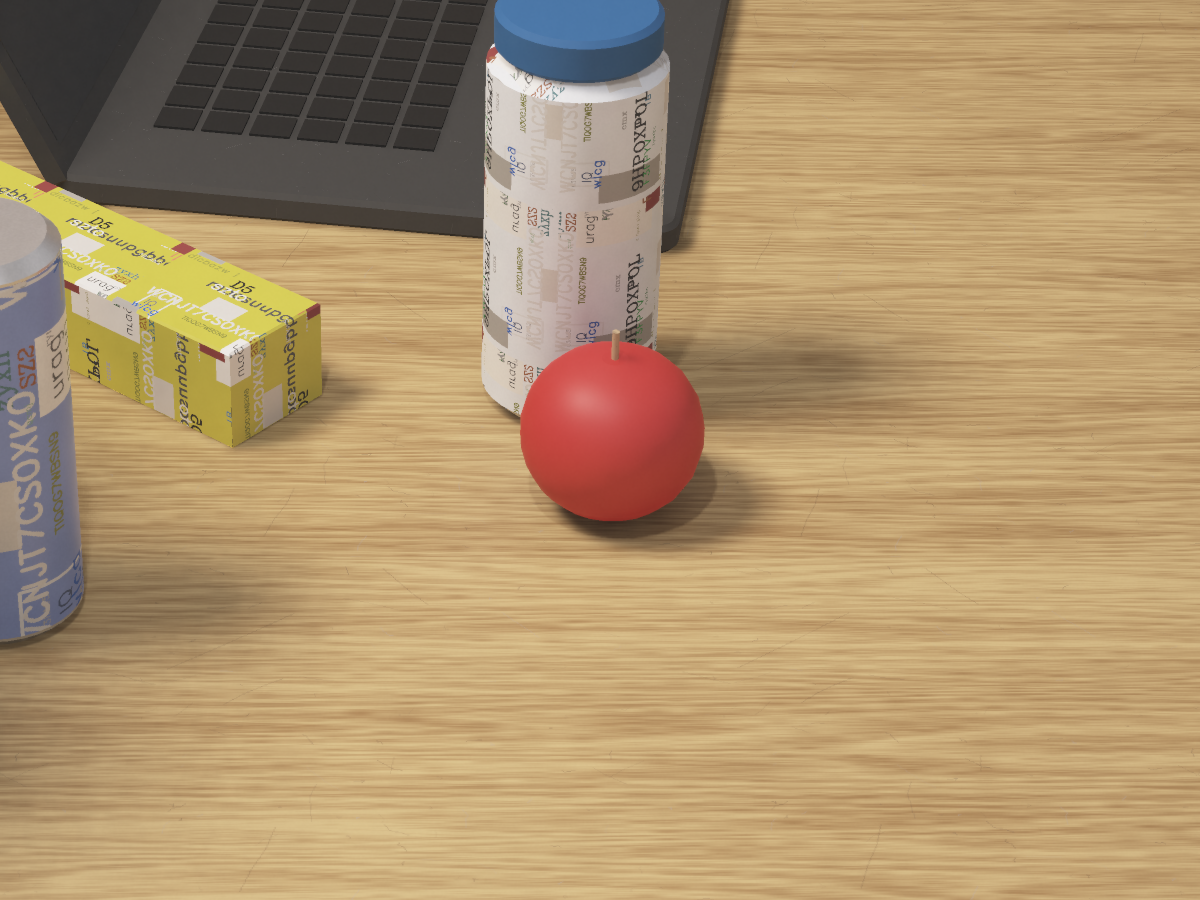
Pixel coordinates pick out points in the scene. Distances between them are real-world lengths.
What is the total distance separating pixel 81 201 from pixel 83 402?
0.08 meters

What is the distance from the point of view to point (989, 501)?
1.11 m

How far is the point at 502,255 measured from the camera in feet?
3.62

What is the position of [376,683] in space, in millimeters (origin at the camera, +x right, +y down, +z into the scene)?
(-69, 72, 1011)

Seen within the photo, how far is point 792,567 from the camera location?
1070 millimetres

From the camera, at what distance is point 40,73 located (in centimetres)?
125.6

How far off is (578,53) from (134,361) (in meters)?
0.20

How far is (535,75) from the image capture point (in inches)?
41.89

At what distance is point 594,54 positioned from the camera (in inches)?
41.51

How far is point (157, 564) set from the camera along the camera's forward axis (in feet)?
3.48

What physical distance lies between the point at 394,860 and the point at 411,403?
0.24 meters

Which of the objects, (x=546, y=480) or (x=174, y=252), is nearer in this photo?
(x=546, y=480)

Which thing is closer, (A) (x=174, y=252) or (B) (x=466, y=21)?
(A) (x=174, y=252)

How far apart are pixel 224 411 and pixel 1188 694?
33.5cm

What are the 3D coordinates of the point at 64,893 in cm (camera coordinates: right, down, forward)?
(-15.1, 12.5, 92.5)

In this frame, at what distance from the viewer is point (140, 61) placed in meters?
1.33

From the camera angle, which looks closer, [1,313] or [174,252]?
[1,313]
